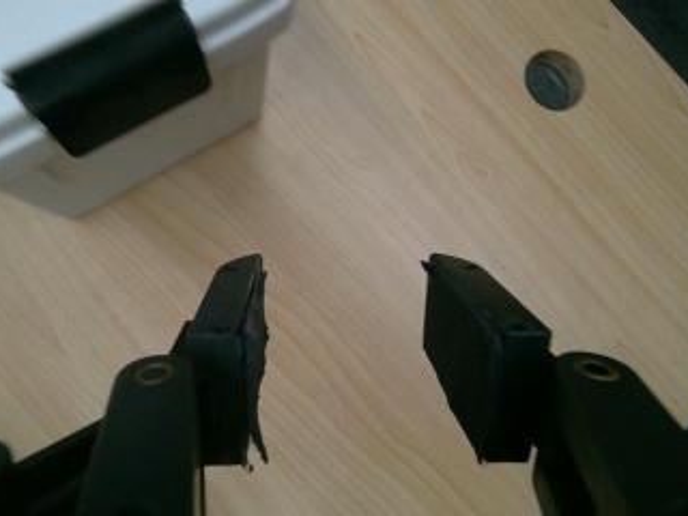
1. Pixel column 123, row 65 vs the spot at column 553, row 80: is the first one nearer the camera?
yes
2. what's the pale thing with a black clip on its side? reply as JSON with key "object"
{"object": "storage box"}
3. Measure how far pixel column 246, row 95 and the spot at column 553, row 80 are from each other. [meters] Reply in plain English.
Around 0.245 meters, point to point.
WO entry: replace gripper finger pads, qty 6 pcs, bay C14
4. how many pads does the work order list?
The work order lists 6 pcs.
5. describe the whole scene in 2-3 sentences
The camera looks down at a light wood-grain surface with a round hole near the top right. A pale plastic box with a black latch is partly in view at the top left. Two black gripper fingers reach in from the bottom, open with nothing between them, and the pad edges look worn.
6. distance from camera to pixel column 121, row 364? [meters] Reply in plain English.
Close to 0.290 meters.
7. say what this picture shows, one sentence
A wrist-camera view of two open black gripper fingers above a wood-grain surface, with part of a pale plastic box at the top left.
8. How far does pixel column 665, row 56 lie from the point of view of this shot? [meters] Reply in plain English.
Close to 1.190 meters.
